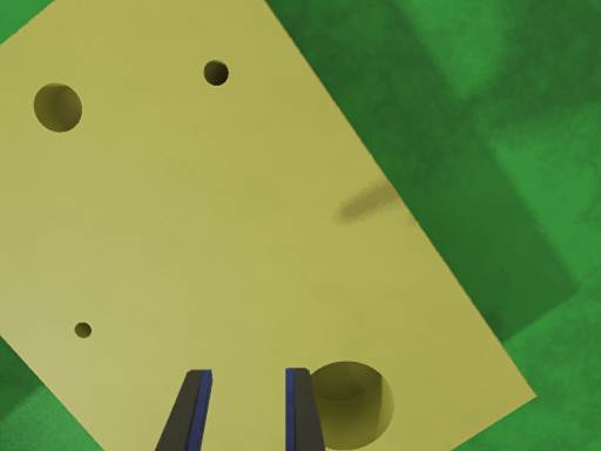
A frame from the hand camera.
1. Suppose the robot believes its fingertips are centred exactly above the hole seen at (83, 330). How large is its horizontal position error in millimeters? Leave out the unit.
62
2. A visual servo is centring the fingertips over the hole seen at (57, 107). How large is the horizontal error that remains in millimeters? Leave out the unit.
92
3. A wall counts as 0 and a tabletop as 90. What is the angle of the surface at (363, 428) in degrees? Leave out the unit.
0
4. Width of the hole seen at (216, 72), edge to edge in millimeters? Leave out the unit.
8
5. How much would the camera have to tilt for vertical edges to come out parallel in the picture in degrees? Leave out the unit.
79
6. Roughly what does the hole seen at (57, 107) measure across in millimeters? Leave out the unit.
15
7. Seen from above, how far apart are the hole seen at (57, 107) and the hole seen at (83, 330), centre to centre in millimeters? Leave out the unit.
75
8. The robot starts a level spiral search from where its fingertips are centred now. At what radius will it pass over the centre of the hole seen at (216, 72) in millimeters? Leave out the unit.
79
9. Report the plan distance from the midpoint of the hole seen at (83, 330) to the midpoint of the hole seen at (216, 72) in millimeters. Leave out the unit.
98
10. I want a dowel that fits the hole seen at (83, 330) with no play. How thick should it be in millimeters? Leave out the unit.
6
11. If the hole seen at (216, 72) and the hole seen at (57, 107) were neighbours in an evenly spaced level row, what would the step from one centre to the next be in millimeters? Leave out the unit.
51
